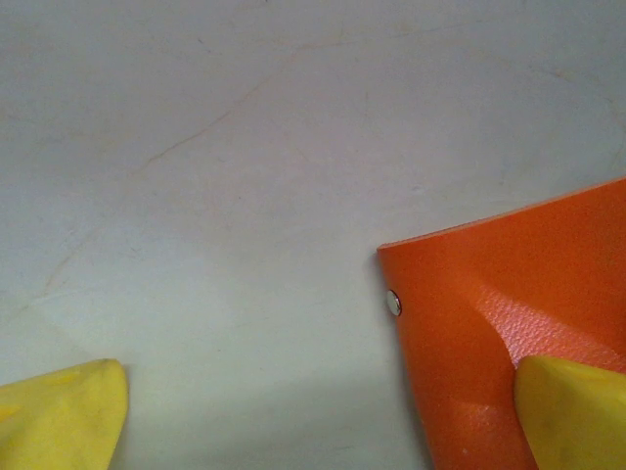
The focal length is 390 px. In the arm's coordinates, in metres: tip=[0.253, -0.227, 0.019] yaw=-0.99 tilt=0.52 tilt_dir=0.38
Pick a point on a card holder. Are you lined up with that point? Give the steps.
Card holder: at (509, 323)
Where the gripper would land: (317, 370)
Gap right in the image ≈ 0.045 m
Gap up in the image ≈ 0.012 m
Image right, in the arm's axes = (cos(yaw), sin(yaw)) = (cos(-0.99), sin(-0.99)) = (0.549, -0.836)
Image up, in the arm's axes = (-sin(yaw), cos(yaw)) = (0.836, 0.549)
Move = gap right × image right + gap up × image up = 0.045 × (0.549, -0.836) + 0.012 × (0.836, 0.549) = (0.035, -0.031) m
Target = tip + move = (0.253, -0.227) + (0.035, -0.031) = (0.288, -0.258) m
Distance to move = √(0.035² + (-0.031)²) = 0.047 m
Lined up (within 0.02 m)? 0.047 ≥ 0.02, so no
